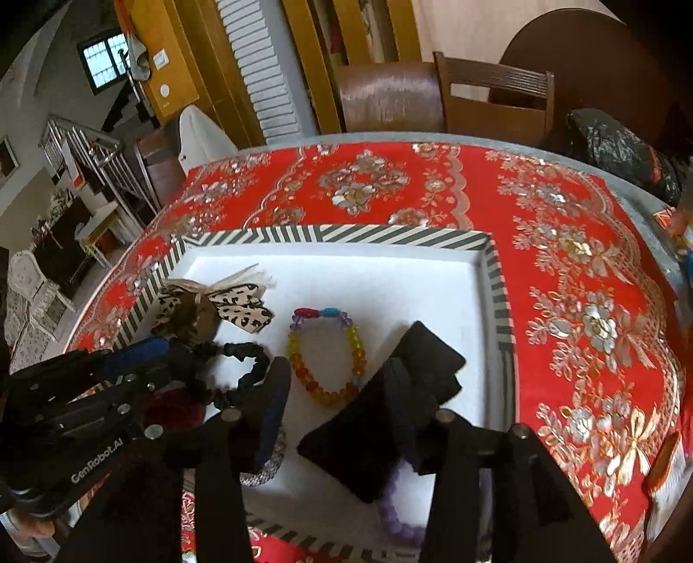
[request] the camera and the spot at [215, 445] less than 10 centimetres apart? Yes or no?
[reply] Yes.
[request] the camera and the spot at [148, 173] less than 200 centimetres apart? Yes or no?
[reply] Yes.
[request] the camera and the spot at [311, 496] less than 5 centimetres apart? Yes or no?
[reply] No.
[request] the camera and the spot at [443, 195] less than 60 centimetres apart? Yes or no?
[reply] Yes.
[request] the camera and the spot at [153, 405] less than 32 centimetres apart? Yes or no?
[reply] Yes.
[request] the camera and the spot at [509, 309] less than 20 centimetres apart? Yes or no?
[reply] Yes.
